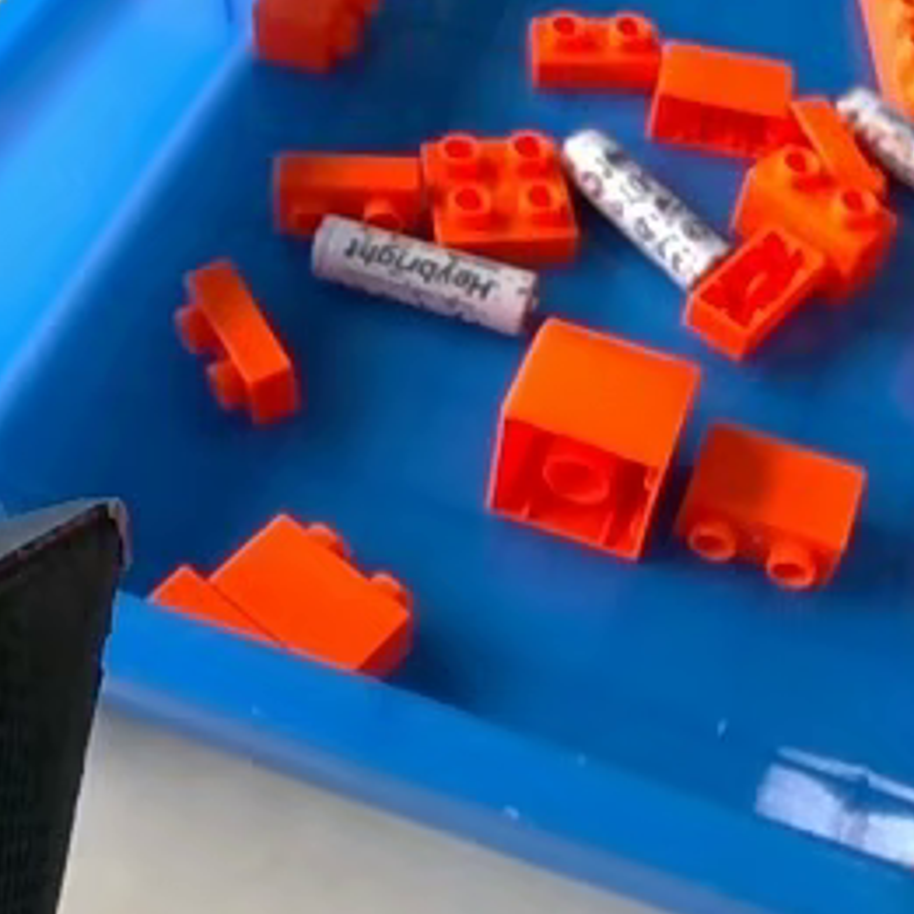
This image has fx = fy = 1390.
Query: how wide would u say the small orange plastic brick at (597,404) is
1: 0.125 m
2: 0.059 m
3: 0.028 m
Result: 3
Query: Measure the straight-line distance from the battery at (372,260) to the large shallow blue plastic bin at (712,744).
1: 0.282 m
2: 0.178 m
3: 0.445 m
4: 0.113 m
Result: 4
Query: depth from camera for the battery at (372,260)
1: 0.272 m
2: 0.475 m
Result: 1
